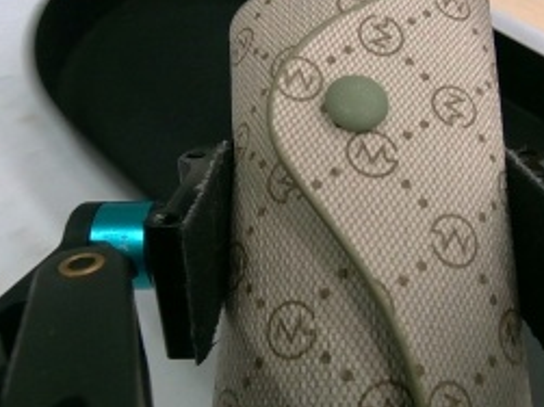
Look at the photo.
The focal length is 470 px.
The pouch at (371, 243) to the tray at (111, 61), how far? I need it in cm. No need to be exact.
Around 19cm.
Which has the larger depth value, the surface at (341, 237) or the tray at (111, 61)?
I'd go with the tray at (111, 61).
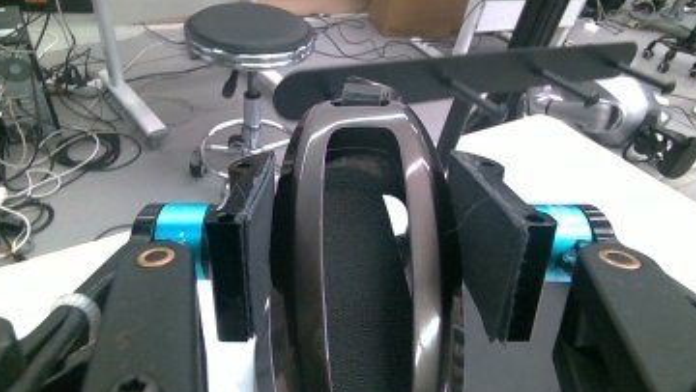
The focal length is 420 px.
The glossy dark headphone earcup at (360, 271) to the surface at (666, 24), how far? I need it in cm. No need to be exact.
Around 443cm.
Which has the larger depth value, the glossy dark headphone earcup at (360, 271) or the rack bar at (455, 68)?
I'd go with the rack bar.
